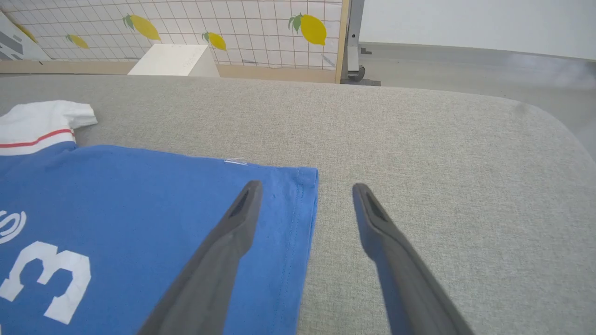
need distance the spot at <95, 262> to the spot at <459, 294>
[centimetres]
30.0 cm
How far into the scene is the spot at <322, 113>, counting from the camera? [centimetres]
29.1 cm
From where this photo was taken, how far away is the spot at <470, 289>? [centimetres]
17.4 cm
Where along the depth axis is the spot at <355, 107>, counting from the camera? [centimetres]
30.0 cm
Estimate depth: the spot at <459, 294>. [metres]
0.172 m
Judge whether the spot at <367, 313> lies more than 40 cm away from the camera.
no
